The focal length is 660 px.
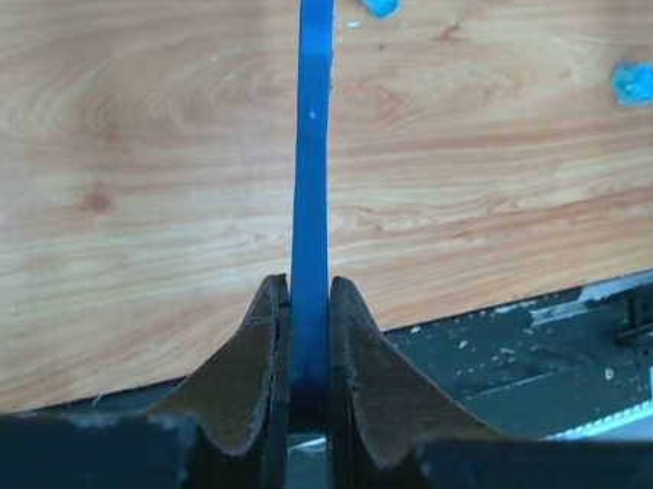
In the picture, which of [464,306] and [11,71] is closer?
[11,71]

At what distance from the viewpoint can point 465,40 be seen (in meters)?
0.465

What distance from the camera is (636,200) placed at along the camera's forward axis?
1.821 feet

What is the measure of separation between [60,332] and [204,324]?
0.279 ft

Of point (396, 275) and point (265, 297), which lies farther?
point (396, 275)

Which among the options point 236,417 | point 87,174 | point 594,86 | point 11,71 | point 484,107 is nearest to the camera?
point 236,417

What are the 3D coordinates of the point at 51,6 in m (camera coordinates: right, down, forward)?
(-0.152, -0.131, 0.355)

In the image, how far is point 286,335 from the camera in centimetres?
10.7

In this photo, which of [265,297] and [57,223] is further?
[57,223]

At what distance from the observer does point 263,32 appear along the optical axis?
15.99 inches

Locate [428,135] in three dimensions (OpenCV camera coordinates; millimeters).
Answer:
(72, -77, 465)

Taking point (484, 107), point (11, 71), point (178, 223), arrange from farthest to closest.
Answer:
point (484, 107), point (178, 223), point (11, 71)

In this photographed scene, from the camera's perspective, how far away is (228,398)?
8.2 centimetres

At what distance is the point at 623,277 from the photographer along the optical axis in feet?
1.840

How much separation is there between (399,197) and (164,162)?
165mm

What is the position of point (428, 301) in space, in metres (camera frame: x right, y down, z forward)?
(0.074, 0.041, 0.485)

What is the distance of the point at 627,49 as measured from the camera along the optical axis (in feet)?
1.729

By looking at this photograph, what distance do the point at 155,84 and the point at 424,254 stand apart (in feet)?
0.721

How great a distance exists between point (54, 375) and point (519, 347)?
13.30 inches

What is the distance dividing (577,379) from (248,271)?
29.9 centimetres

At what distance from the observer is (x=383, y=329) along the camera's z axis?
0.474 m

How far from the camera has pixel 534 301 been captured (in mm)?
525

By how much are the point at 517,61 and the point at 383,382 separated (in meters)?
0.446
